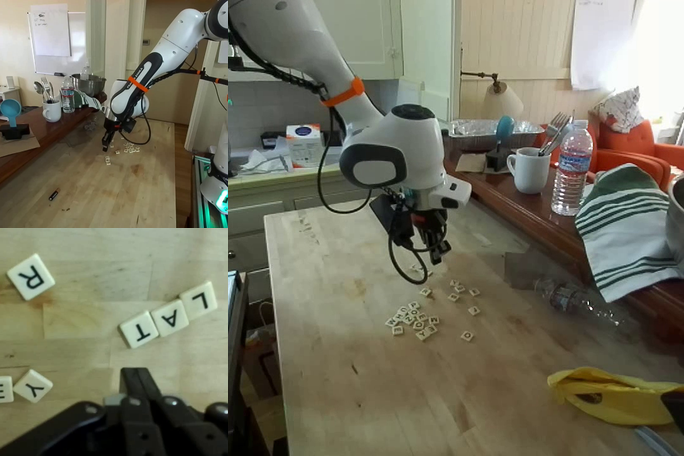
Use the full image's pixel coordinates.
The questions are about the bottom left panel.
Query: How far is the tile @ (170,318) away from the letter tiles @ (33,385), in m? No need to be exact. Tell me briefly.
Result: The estimated distance from the letter tiles @ (33,385) to the tile @ (170,318) is 0.09 m.
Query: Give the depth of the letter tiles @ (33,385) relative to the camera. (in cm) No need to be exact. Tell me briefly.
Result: The z-distance from the camera to the letter tiles @ (33,385) is 19 cm.
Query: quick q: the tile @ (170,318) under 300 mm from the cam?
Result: Yes.
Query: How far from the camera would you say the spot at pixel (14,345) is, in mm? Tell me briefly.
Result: The depth of the spot at pixel (14,345) is 180 mm.
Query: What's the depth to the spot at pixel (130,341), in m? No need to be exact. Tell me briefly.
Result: Looking through the camera, the spot at pixel (130,341) is about 0.19 m away.
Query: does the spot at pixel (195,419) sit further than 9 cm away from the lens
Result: Yes.
